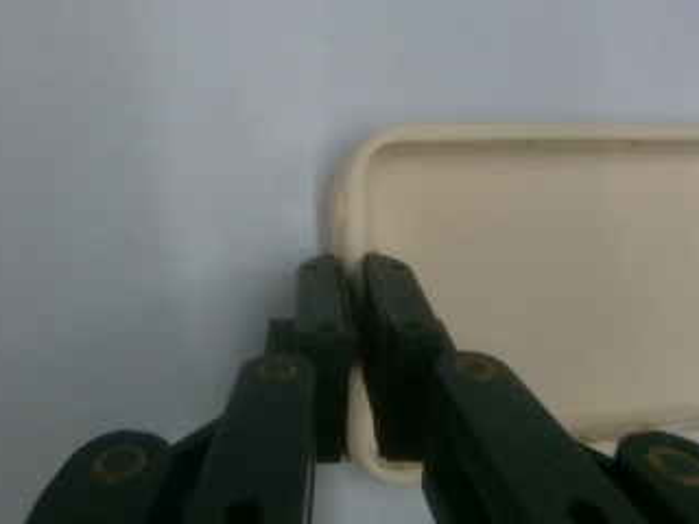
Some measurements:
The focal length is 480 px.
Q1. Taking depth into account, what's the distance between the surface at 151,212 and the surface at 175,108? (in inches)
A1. 0.9in

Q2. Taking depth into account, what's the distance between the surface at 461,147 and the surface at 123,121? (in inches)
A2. 2.8in

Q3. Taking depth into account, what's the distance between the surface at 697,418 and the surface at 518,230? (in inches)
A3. 2.8in

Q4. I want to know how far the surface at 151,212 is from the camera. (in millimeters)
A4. 100mm

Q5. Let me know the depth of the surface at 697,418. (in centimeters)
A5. 12.7cm

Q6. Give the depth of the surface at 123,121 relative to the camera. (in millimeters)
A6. 96mm

